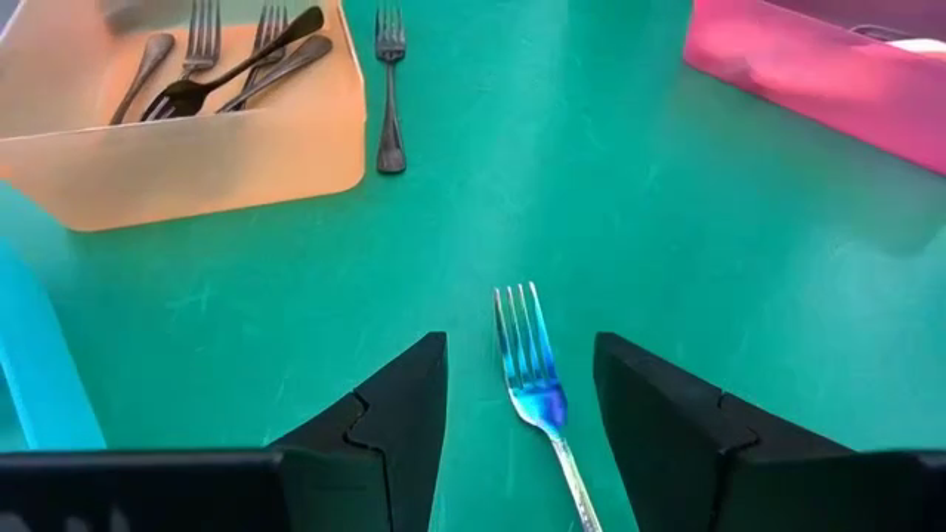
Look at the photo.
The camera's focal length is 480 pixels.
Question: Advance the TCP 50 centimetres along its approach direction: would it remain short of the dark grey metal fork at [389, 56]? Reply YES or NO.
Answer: NO.

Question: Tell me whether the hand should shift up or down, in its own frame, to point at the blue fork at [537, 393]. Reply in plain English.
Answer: For pointing at the blue fork at [537, 393], the required vertical shift in the gripper frame is down.

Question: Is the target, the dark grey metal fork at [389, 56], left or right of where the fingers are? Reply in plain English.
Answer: To line up with the dark grey metal fork at [389, 56], the gripper must shift left.

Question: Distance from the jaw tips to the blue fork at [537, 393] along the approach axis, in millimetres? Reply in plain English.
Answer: The approach depth from the fingertips to the blue fork at [537, 393] is about 90 millimetres.

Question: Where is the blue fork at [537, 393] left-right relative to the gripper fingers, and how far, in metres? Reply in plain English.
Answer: The left/right displacement of the blue fork at [537, 393] relative to the tool tip is 0.017 metres right.

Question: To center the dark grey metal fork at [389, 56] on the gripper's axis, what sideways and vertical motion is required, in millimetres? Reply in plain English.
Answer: The sideways and vertical offset from the gripper's axis to the dark grey metal fork at [389, 56] is 84 millimetres left and 87 millimetres up.

